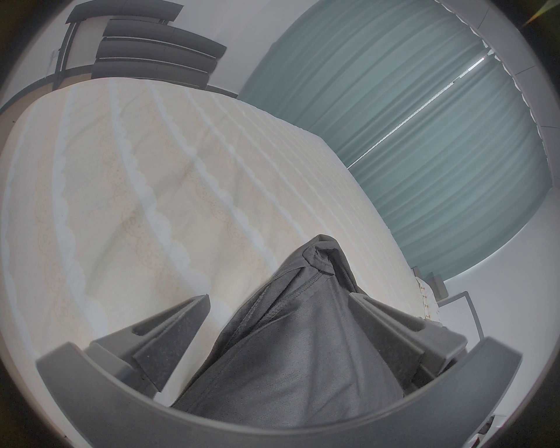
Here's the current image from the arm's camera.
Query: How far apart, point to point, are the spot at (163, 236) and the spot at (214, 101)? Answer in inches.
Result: Around 14.0 in, point to point.
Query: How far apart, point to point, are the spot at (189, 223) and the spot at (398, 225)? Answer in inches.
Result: Around 65.8 in, point to point.
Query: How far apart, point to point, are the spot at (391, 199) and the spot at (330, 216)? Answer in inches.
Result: Around 50.6 in, point to point.
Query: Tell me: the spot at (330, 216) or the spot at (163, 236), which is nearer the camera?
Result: The spot at (163, 236) is closest.
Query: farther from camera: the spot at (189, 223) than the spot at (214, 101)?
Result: no
